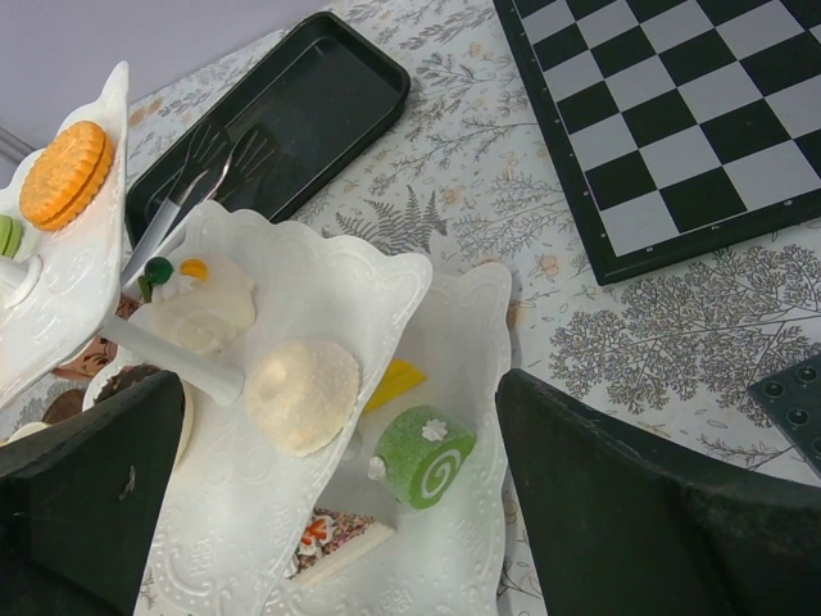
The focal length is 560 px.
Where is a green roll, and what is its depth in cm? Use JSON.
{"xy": [421, 456], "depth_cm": 32.2}
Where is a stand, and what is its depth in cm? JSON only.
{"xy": [307, 276], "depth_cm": 29.8}
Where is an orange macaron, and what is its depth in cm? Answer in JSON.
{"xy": [66, 173], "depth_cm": 21.6}
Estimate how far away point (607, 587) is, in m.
0.089
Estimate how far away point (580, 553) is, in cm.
9.9
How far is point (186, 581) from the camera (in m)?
0.265
